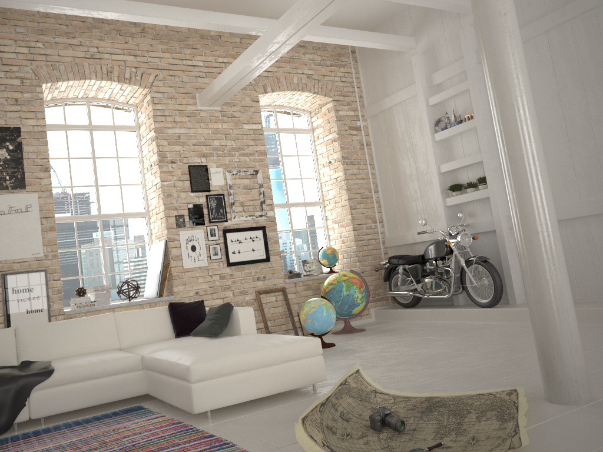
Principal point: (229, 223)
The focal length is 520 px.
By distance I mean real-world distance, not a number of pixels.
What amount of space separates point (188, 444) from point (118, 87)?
5.37 metres

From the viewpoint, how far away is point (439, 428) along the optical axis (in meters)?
2.89

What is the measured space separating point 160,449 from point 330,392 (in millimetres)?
1087

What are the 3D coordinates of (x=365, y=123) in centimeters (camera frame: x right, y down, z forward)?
(234, -171, 901)

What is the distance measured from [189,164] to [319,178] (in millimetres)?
2796

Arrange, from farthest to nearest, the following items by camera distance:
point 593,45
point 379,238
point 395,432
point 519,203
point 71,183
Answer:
point 379,238, point 71,183, point 593,45, point 519,203, point 395,432

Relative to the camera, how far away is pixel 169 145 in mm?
7338

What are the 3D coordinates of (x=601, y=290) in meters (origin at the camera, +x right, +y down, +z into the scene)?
(4.21, 0.76, 5.93)

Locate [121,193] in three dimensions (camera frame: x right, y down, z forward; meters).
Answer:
(-1.57, -0.44, 7.63)

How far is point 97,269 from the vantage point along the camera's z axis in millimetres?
7320

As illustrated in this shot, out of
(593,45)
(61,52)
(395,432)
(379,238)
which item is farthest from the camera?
(379,238)

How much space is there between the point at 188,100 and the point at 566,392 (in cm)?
589

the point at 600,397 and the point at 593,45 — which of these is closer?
the point at 600,397

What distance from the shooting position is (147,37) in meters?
7.43

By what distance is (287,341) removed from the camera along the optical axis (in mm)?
4092

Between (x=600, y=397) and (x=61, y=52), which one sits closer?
(x=600, y=397)

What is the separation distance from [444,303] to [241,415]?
5170mm

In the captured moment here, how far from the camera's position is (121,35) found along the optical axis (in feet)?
23.8

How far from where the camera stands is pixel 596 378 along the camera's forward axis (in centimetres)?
350

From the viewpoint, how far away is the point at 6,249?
6.17 metres

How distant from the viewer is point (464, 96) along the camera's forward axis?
289 inches

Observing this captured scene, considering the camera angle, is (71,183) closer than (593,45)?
No

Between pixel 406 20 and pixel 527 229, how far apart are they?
19.8 ft
